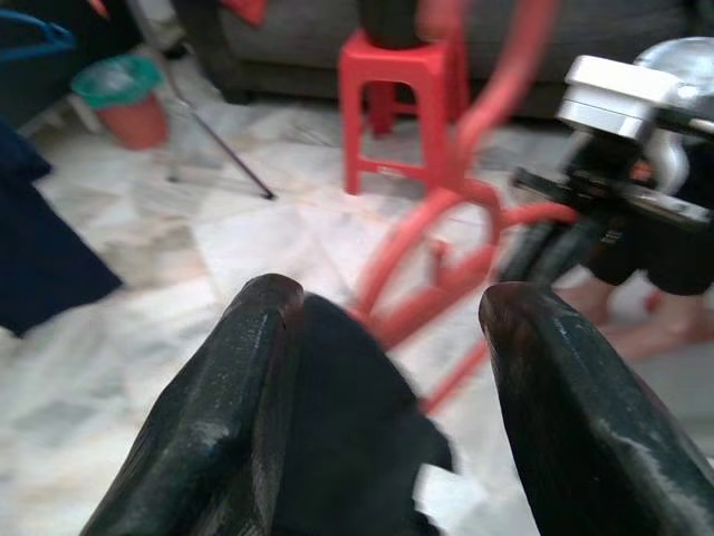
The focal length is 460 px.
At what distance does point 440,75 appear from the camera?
1.068 m

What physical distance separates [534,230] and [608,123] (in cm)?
6.9

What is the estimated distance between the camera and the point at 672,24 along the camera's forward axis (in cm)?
110.3

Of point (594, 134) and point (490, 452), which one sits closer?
point (594, 134)

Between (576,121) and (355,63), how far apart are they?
988 millimetres

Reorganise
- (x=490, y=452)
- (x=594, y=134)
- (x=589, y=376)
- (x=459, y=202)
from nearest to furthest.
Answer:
1. (x=589, y=376)
2. (x=459, y=202)
3. (x=594, y=134)
4. (x=490, y=452)

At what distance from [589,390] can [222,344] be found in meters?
0.052

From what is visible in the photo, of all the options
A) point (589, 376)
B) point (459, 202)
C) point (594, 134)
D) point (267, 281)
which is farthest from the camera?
point (594, 134)

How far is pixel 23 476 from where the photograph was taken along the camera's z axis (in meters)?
0.979

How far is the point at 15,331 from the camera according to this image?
1.108 metres

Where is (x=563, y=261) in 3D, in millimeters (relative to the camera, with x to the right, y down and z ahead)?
(121, -4, 266)

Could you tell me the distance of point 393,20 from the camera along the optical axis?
1.026 meters

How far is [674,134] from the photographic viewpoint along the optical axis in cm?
25.7

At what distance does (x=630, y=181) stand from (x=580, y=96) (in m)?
0.066

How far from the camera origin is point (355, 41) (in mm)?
1149

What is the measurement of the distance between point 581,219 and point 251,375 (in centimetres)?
26.8

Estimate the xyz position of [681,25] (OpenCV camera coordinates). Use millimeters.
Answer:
(790, -596, 1098)

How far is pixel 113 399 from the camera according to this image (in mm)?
1068

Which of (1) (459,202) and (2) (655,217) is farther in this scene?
(2) (655,217)

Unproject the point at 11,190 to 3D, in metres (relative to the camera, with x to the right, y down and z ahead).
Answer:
(-0.662, -0.148, 0.851)

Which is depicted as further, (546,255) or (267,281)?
(546,255)

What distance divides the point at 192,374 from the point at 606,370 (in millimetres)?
57

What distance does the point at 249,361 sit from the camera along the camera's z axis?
63mm
